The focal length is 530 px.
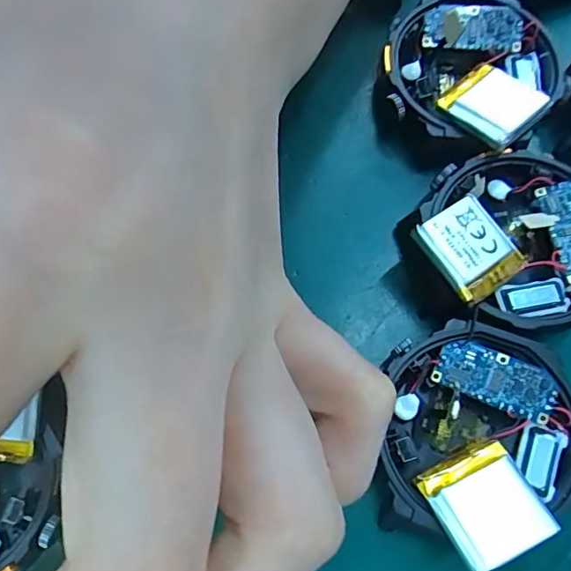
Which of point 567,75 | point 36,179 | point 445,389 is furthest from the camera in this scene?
point 567,75

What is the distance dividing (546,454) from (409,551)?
0.129 ft

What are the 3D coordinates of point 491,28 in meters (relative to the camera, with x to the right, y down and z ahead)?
(0.059, -0.073, 0.169)

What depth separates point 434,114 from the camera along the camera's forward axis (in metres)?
0.154

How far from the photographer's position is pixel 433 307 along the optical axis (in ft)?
0.455

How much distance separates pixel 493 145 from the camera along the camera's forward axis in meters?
0.148

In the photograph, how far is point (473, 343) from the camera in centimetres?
12.8

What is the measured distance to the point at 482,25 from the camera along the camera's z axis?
0.556 feet

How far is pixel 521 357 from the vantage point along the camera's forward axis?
0.128 m

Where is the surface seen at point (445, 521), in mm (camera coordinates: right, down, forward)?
(34, 51, 111)

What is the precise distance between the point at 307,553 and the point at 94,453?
0.109 ft

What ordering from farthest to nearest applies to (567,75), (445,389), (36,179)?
(567,75)
(445,389)
(36,179)

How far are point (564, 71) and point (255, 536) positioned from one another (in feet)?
0.515

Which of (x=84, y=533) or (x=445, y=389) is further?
(x=445, y=389)

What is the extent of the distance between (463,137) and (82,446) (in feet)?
0.411

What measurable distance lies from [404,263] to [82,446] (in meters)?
0.102

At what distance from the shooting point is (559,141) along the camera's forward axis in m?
0.159

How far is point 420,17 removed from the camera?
168 millimetres

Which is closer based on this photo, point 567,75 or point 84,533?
point 84,533

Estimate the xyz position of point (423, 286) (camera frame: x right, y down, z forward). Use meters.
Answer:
(0.035, 0.001, 0.142)

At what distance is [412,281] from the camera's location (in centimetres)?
14.5

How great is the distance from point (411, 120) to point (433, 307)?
53mm

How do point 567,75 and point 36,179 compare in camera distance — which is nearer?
point 36,179
